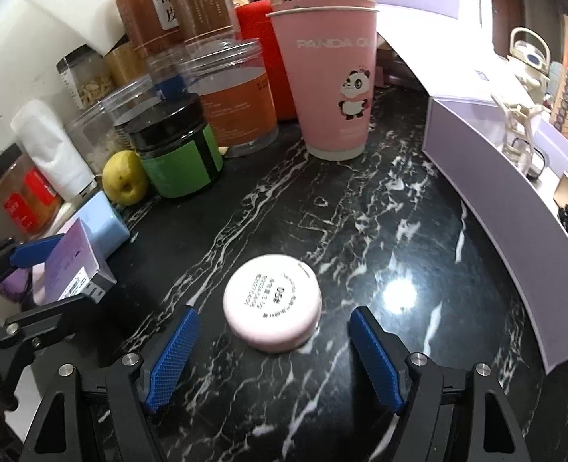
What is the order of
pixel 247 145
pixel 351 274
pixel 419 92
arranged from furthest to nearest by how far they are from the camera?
pixel 419 92
pixel 247 145
pixel 351 274

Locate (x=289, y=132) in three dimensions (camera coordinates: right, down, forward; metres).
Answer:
(0.007, -0.109, 0.259)

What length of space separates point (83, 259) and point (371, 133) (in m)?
0.28

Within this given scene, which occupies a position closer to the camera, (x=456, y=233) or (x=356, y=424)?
(x=356, y=424)

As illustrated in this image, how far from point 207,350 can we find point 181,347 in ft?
0.12

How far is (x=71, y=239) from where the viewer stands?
0.12 metres

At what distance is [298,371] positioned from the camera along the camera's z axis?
108mm

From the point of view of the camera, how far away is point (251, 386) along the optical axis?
0.347ft

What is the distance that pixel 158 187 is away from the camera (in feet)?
0.66

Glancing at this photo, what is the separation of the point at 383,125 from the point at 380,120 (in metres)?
0.01

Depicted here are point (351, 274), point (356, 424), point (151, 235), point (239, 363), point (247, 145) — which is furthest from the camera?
point (247, 145)

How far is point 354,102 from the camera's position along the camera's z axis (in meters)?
0.17

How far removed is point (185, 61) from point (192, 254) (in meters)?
0.18

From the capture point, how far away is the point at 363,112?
0.17 meters

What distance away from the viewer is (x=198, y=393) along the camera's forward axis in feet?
0.34

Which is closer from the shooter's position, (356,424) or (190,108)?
(356,424)

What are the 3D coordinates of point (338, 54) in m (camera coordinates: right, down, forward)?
(0.038, -0.119, 0.132)

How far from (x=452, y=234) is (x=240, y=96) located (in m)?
0.20

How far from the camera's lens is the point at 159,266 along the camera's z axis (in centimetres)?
16.5

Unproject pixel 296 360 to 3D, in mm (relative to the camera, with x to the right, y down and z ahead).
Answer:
(7, 65, 112)

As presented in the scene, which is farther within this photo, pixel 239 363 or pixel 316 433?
pixel 239 363

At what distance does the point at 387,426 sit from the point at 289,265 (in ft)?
0.32

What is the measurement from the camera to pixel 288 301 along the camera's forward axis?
111 mm
